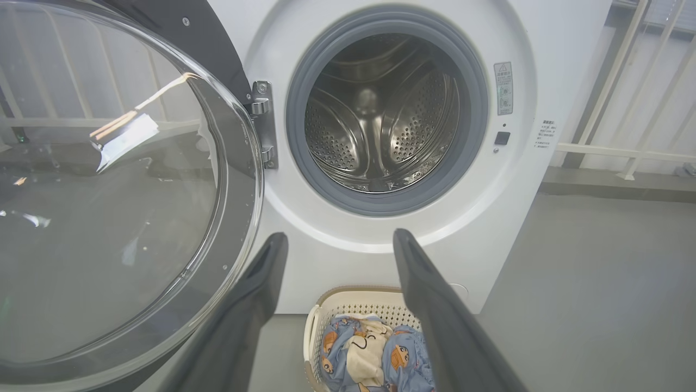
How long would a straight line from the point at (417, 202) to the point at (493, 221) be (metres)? Approximately 0.151 metres.
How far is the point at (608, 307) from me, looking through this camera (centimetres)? Maybe 70.7 centimetres.
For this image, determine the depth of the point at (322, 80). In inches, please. The point at (322, 80) sits about 16.6 inches away.
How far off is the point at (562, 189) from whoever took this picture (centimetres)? Maybe 127.9 centimetres.
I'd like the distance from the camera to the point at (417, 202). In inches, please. It's roughly 20.4 inches from the lens.
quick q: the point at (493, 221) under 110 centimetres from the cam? yes
